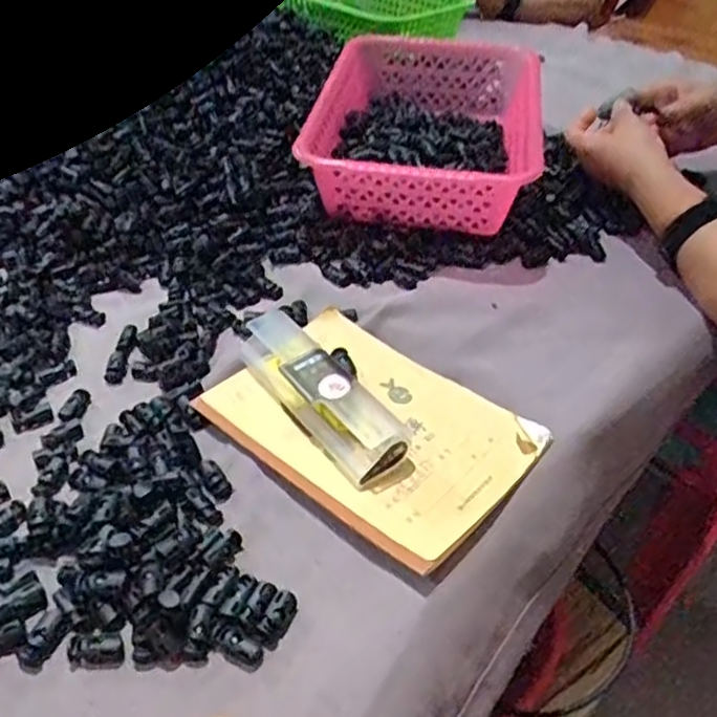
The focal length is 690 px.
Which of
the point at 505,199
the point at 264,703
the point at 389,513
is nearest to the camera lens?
the point at 264,703

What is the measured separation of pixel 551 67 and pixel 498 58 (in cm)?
52.0

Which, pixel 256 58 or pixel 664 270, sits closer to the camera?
pixel 664 270

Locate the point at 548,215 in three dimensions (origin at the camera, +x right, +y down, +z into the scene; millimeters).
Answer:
(180, -136, 657)

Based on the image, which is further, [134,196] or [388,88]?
[388,88]

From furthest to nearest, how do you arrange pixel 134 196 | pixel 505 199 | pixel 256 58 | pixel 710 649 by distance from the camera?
pixel 710 649 > pixel 256 58 > pixel 134 196 > pixel 505 199

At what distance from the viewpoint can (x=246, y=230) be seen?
633 millimetres

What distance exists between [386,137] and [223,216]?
17.8 centimetres

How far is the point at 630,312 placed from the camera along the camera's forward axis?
0.578m

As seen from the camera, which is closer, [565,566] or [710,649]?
[565,566]

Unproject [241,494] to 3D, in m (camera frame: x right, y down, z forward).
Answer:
(-0.075, 0.087, 0.442)

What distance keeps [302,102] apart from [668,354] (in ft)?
1.446

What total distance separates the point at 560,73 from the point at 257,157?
748 millimetres

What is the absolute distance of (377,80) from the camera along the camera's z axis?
0.797m

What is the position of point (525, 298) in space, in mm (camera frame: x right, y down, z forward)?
(141, -51, 582)

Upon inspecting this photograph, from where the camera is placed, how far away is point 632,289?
0.601 metres

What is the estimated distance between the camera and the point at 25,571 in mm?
391

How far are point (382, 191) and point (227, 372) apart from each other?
21.3cm

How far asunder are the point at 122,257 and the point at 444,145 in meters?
0.319

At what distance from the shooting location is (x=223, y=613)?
373mm

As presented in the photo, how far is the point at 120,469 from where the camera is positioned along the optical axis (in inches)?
17.38

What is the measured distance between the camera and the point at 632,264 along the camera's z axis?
630mm

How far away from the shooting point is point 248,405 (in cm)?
49.3
